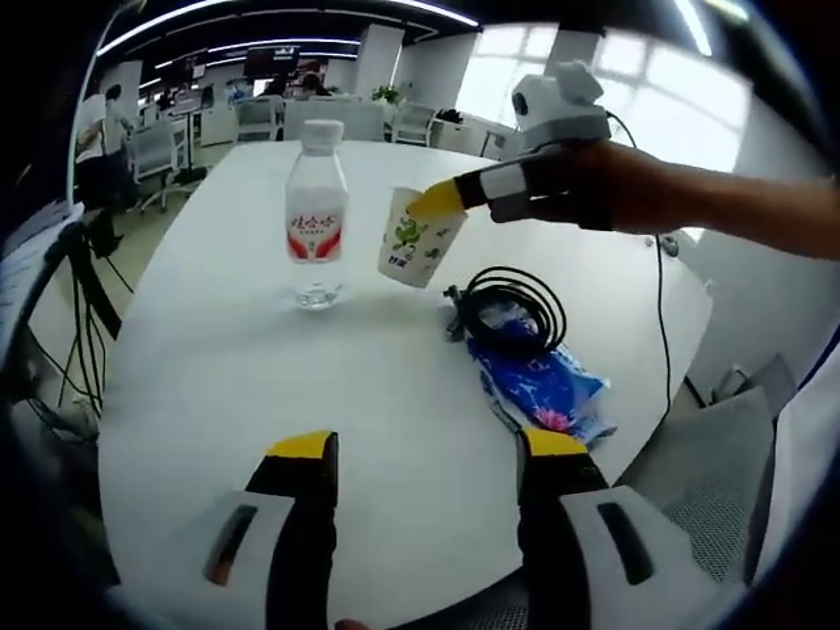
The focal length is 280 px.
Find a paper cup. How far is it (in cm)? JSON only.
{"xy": [415, 246], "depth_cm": 23.6}
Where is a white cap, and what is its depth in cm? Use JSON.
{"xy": [322, 134], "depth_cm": 15.6}
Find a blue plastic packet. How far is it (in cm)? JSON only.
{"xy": [553, 393], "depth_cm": 23.0}
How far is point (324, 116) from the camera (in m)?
0.86
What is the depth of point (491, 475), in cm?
18.3
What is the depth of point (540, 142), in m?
0.18
